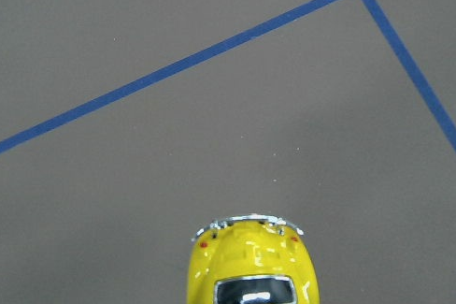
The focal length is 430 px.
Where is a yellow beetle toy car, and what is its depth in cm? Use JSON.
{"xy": [244, 271], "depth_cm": 14.2}
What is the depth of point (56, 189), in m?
0.359
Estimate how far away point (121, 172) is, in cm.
35.6
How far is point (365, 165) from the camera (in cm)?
33.4
